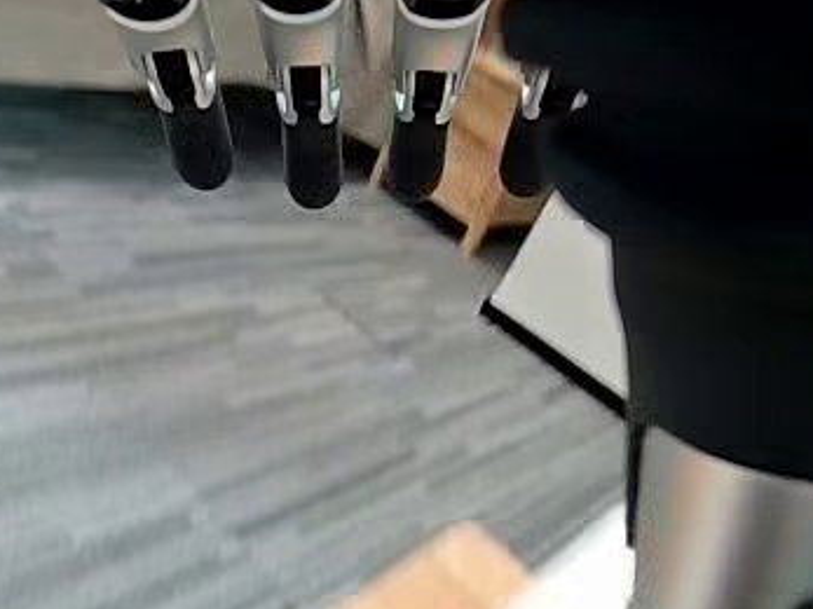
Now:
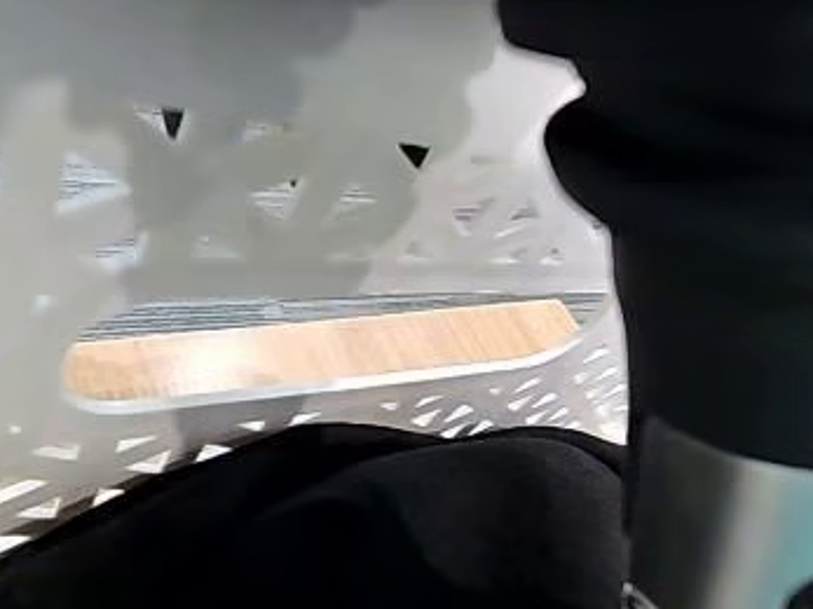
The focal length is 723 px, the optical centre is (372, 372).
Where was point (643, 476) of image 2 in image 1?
on the gripper
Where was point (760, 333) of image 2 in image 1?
on the gripper
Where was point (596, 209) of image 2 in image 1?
on the gripper
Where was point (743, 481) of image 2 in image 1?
on the gripper
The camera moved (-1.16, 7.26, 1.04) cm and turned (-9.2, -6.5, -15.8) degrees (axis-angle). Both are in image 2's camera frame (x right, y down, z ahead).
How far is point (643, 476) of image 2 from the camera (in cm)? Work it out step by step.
In image 1: it moves with the camera, so can't triangulate
Depth by eye ≈ 9.2 cm
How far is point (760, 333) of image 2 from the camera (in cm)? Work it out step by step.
In image 1: it moves with the camera, so can't triangulate
Depth by eye ≈ 6.9 cm
